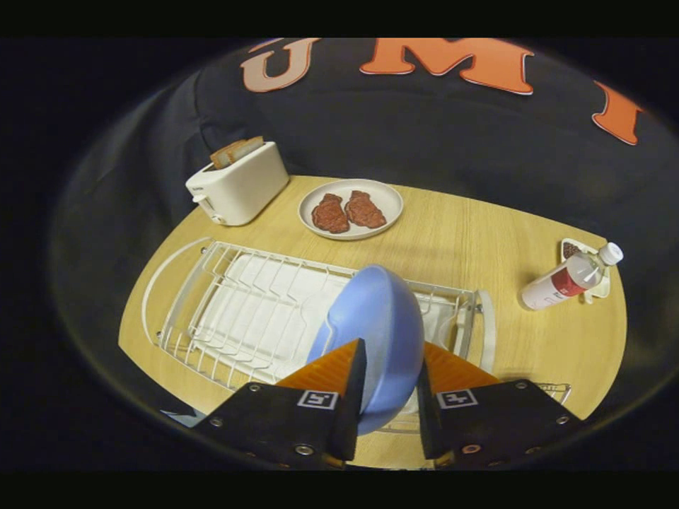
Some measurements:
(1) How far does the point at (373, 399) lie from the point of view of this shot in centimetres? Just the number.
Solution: 8.5
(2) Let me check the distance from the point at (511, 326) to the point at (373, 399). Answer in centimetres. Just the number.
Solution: 31.4
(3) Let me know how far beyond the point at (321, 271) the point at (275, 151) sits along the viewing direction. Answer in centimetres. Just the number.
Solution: 9.0
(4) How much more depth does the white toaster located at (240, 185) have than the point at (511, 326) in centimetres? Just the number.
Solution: 13.1
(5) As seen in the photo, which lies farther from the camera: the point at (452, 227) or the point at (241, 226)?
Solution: point at (241, 226)
